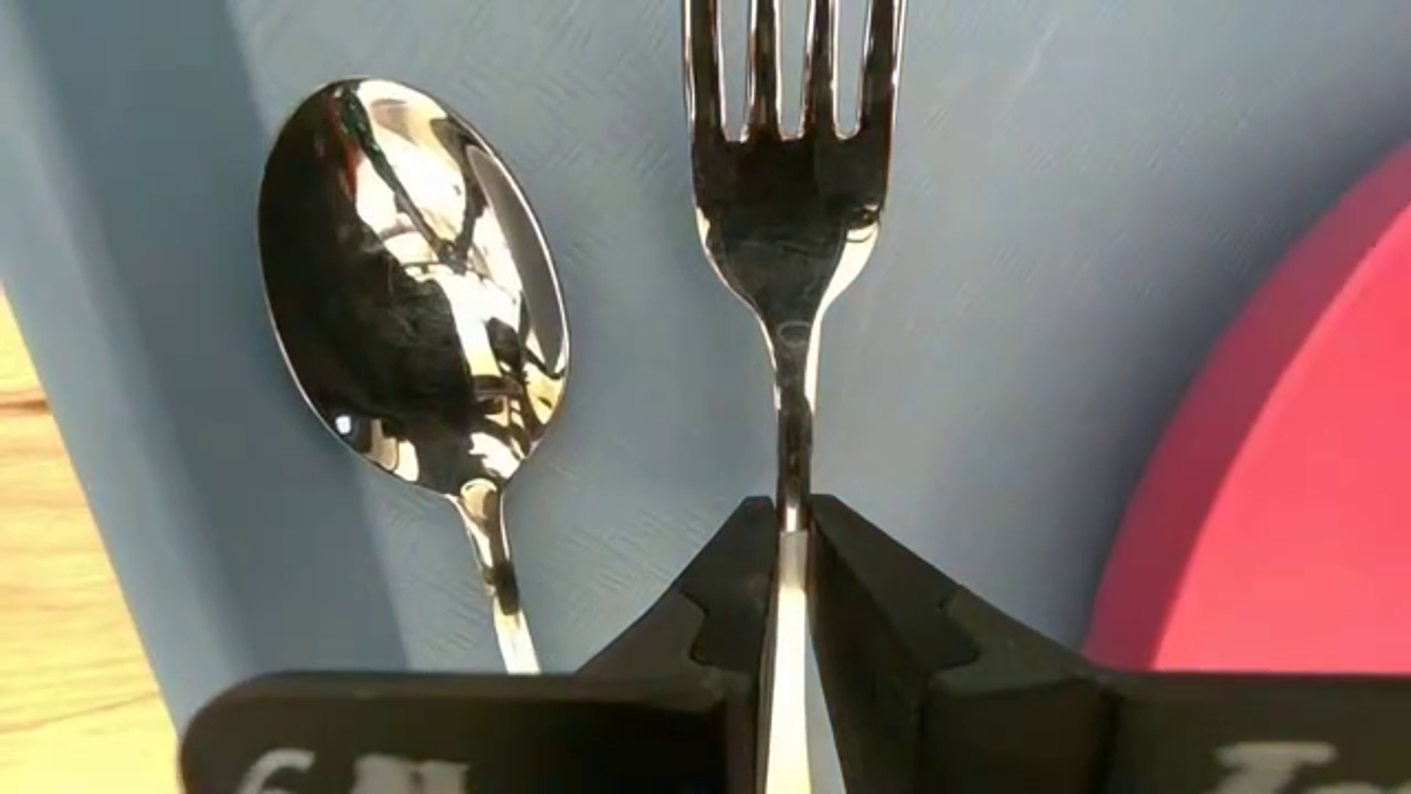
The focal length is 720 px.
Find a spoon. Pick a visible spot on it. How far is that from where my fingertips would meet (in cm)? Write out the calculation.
Where the fingertips would meet: at (778, 529), depth: about 11.0 cm
Spoon: at (415, 287), depth: about 8.8 cm
Ahead = object depth - fingertip depth = 8.8 - 11.0 = -2.2 cm
Right of the fingertips: about -4.7 cm
Down from the fingertips: about -3.3 cm
Total distance = sqrt(ahead^2 + right^2 + down^2) = sqrt((-2.2)^2 + (-4.7)^2 + (-3.3)^2) = 6.1 cm
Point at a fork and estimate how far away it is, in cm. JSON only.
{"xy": [790, 210], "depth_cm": 9.0}
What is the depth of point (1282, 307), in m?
0.10
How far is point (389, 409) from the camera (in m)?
0.09
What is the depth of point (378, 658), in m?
0.11
